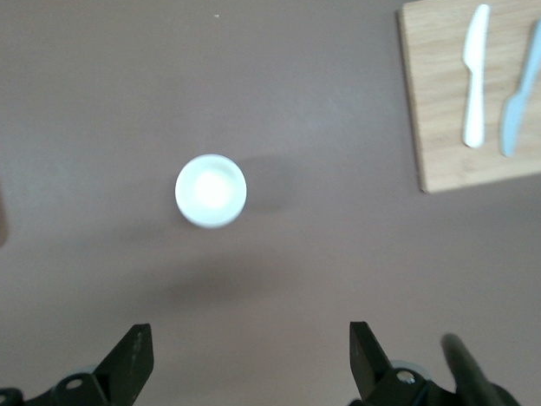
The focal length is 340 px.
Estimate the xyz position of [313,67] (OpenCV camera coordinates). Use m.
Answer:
(0.054, -0.172, 0.426)

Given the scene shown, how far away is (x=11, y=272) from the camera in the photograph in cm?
44.5

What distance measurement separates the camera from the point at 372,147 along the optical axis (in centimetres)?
43.7

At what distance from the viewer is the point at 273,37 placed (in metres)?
0.42

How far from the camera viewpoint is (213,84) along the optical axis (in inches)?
16.75

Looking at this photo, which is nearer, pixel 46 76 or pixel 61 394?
pixel 61 394

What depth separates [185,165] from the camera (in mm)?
434

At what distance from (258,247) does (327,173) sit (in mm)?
133

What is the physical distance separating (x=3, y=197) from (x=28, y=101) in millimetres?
129

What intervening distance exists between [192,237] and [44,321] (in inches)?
9.27

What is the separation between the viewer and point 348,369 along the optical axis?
0.47 m

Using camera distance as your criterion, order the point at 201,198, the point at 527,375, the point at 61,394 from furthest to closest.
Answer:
1. the point at 527,375
2. the point at 201,198
3. the point at 61,394

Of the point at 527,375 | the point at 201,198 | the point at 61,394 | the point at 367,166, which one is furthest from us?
the point at 527,375

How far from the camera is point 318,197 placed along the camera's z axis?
0.44 m

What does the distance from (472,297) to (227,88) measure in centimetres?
43.6

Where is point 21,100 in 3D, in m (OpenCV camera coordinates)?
(-0.315, -0.130, 0.423)

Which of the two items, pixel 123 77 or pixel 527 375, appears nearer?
pixel 123 77

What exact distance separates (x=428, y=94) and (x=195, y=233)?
0.35 m

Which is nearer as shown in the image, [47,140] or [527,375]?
[47,140]

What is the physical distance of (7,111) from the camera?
424mm

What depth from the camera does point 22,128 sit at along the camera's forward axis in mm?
426

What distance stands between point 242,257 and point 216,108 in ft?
0.65

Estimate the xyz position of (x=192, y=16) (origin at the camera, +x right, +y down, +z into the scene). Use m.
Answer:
(-0.098, -0.233, 0.416)
